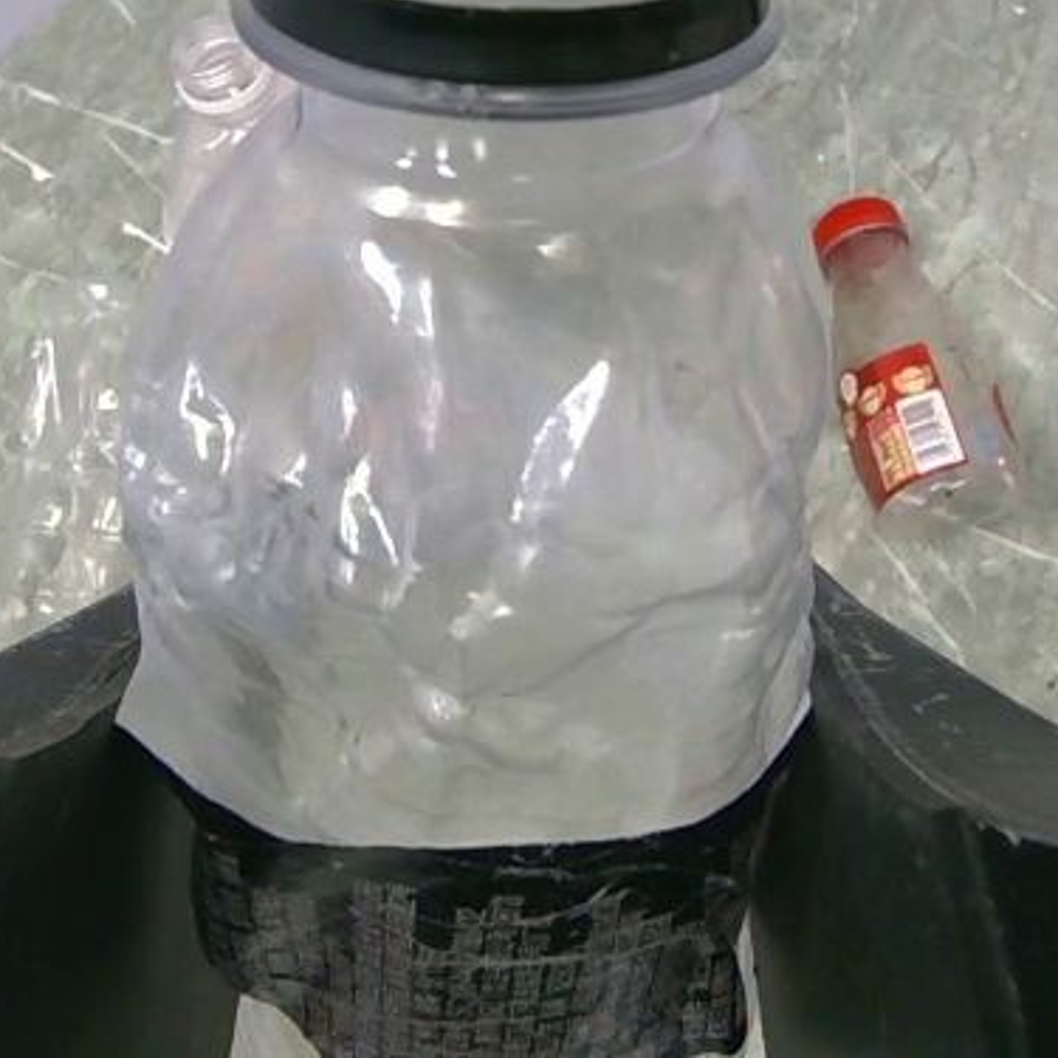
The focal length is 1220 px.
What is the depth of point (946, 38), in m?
0.61
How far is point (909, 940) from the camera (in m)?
0.07
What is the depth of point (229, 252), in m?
0.08
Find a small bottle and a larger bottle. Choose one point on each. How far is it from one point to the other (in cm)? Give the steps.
Small bottle: pixel (932, 438), depth ≈ 46.4 cm
Larger bottle: pixel (483, 359), depth ≈ 7.4 cm
Difference in the image plane ≈ 14.6 cm
Depth difference = 46.4 - 7.4 = 39.0 cm
Straight-line distance = √(difference in the image plane² + depth difference²) = √(14.6² + 39.0²) = 41.6 cm
